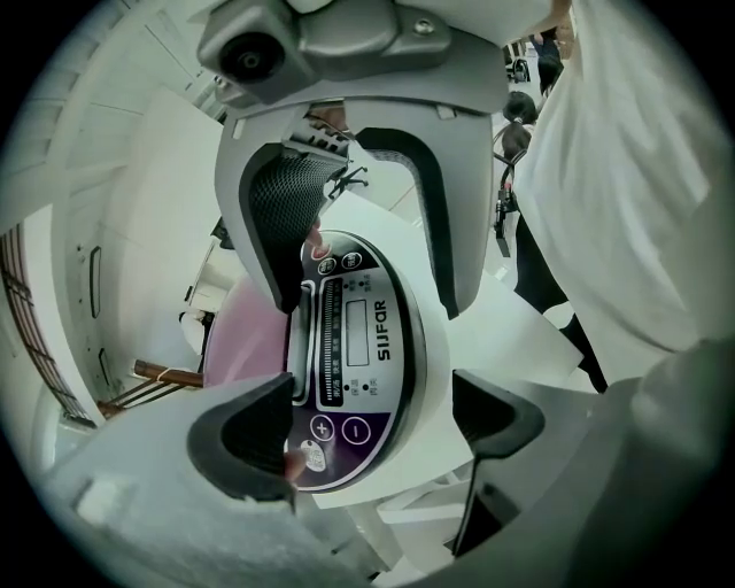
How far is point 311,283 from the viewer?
0.126m

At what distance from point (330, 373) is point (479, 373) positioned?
79 millimetres

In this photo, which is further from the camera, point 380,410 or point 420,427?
point 420,427

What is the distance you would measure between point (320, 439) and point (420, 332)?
89 mm

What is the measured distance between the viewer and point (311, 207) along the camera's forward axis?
0.124 m

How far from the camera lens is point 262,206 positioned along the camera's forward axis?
90 mm

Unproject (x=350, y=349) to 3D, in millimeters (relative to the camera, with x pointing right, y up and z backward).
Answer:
(-11, -35, -96)

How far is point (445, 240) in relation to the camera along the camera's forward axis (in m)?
0.074

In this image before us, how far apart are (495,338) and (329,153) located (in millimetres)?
294

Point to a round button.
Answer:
(312, 458)

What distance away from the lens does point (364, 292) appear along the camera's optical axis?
111 mm

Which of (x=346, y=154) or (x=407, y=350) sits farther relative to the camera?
(x=346, y=154)

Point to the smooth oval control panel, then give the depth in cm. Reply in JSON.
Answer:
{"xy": [362, 357], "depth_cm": 9.3}

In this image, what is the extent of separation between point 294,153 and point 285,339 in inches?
4.70

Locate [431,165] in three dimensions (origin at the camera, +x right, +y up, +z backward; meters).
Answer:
(0.024, 0.049, -0.058)

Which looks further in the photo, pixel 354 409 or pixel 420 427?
pixel 420 427

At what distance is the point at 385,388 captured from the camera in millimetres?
83

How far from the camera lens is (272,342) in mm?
110

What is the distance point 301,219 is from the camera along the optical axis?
11.9 centimetres
